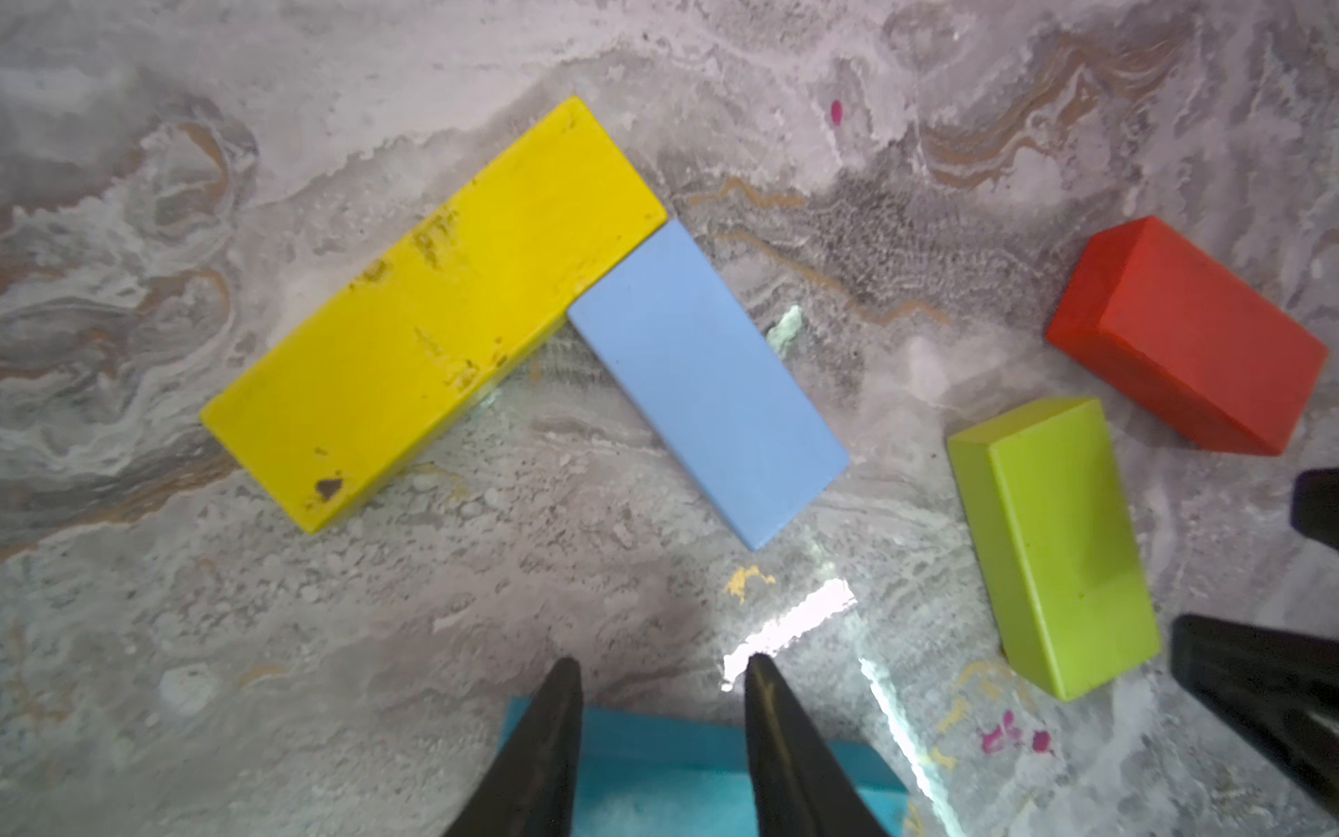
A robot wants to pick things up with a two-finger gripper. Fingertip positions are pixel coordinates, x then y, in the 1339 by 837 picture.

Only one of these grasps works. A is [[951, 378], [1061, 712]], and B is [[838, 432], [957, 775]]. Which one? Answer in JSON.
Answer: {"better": "A", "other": "misses"}

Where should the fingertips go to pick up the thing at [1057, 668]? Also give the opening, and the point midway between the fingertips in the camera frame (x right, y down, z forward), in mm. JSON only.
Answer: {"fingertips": [[946, 617], [1135, 516]], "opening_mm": 58, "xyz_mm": [97, 37, 119]}

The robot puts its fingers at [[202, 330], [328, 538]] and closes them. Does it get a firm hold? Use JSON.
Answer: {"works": false, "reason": "off_balance"}

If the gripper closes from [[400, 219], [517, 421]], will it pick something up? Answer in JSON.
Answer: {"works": true}

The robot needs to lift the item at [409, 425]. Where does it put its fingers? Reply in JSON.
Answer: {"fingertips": [[381, 208], [547, 418]]}

